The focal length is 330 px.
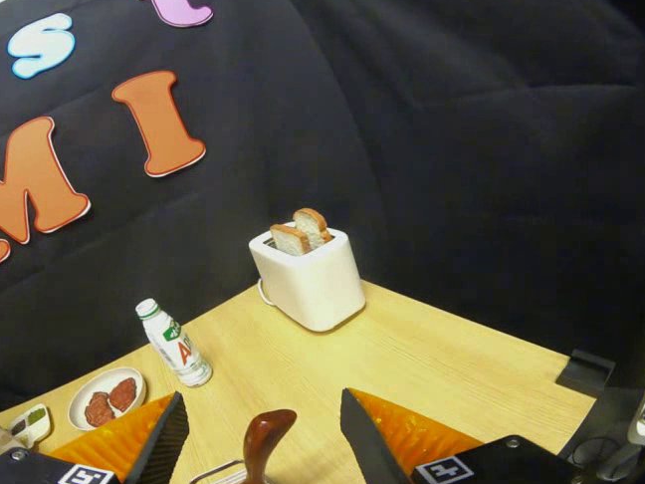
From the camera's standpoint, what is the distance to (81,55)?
47.8 centimetres

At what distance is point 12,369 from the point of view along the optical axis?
0.479 meters

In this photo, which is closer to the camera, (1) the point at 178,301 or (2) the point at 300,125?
(1) the point at 178,301

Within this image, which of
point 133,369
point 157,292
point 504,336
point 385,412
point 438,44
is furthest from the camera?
point 157,292

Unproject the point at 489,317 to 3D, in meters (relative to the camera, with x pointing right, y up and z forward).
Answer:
(0.501, -0.235, 0.819)

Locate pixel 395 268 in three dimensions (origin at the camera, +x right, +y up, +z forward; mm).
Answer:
(249, -97, 1050)

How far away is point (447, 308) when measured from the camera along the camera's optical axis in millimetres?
937

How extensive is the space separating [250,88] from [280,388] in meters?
0.808

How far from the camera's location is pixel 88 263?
1.961 feet

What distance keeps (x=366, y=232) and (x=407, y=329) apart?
1.900 ft

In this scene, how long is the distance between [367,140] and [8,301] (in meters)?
1.106

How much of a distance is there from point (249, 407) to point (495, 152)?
74.9 centimetres

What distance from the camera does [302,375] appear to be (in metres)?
0.442

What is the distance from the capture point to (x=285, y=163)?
83.4cm

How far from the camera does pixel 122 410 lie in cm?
40.4

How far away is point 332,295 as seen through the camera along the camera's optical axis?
510mm

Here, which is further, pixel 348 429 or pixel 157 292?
pixel 157 292

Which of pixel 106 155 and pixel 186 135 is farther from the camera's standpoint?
pixel 186 135

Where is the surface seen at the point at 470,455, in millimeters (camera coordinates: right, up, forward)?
(53, -74, 71)

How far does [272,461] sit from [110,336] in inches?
23.76

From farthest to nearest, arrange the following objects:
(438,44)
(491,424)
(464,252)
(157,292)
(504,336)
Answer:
(464,252) > (157,292) > (438,44) > (504,336) > (491,424)

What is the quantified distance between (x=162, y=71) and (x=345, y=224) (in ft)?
2.358

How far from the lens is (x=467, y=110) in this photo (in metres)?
0.627
